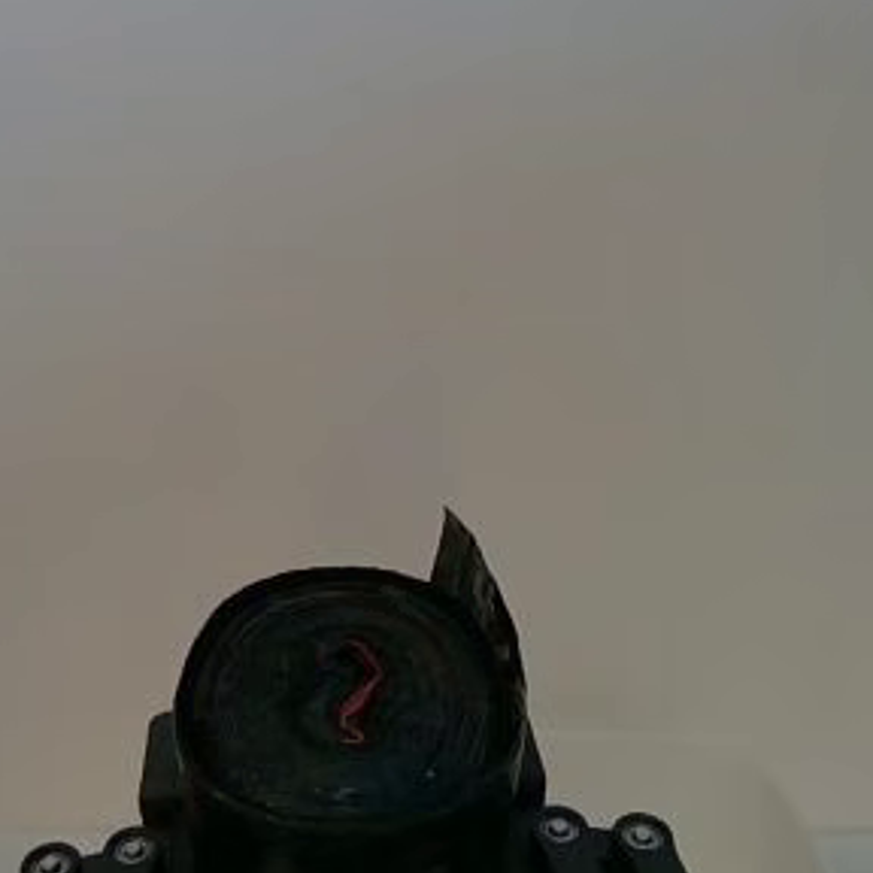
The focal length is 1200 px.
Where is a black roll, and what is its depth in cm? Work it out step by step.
Pixel: (353, 695)
Endpoints: (185, 780), (522, 746)
Apparent size = sqrt((522 - 185)^2 + (780 - 746)^2) = 339 px
True size: about 3.9 cm
Distance from the camera = focal length * true size / apparent size = 1200 * 3.9 / 339 = 13.8 cm
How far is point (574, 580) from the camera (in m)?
0.445
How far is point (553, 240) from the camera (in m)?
0.387
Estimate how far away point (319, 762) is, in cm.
13.4
